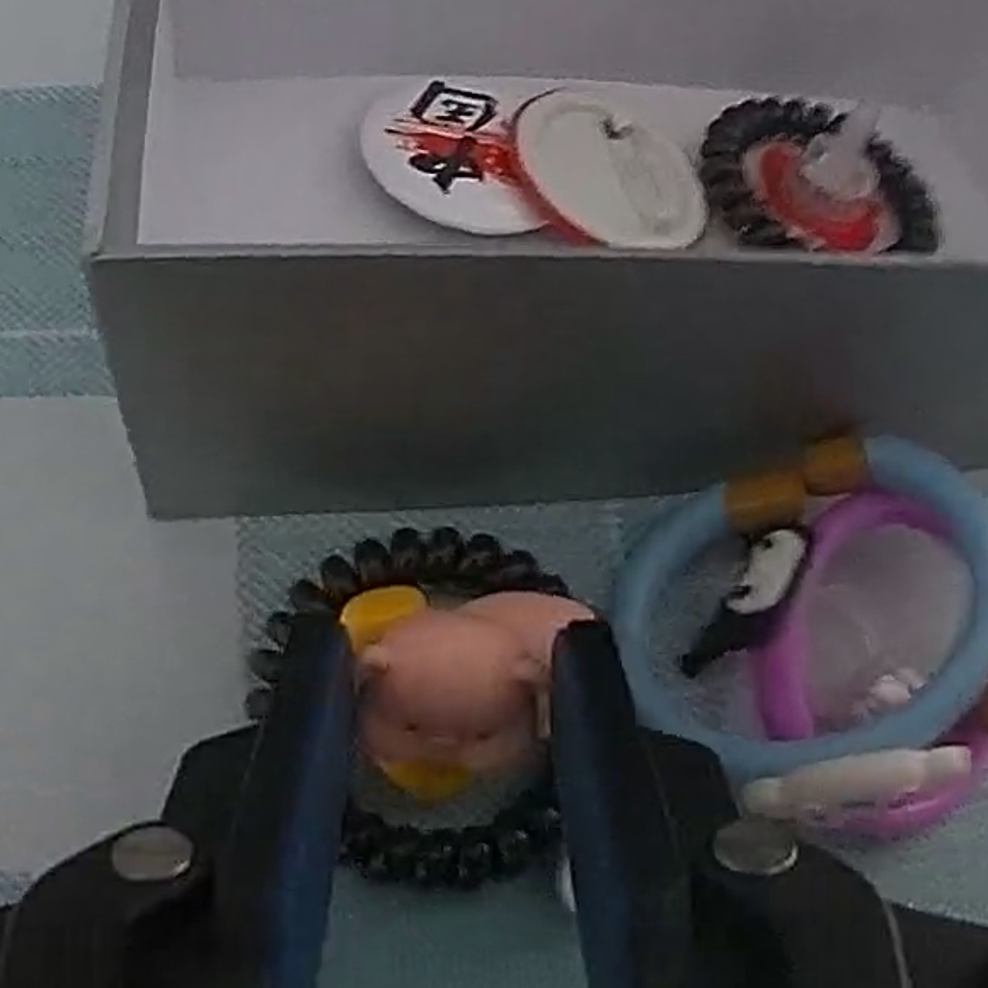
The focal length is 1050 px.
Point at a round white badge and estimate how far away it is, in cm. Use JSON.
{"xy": [619, 184], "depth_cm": 19.1}
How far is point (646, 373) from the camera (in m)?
0.131
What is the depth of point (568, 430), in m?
0.142
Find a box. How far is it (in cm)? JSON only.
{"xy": [307, 346], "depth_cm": 11.7}
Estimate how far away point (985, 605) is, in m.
0.128
